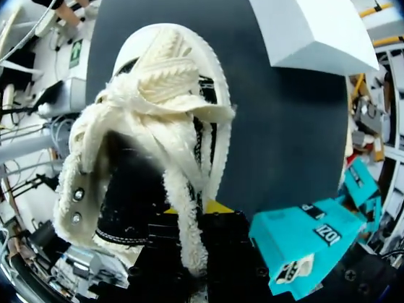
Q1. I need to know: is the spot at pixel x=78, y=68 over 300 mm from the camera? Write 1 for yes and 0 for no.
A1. 1

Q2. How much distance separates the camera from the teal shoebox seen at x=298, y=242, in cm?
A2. About 20.4 cm

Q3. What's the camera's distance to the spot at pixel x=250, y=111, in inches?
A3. About 10.8 in

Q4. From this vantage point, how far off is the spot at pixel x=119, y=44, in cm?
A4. About 22.9 cm

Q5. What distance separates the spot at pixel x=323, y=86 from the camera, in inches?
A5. About 10.5 in

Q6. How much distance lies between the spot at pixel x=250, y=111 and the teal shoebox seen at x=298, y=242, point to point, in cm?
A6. About 26.9 cm

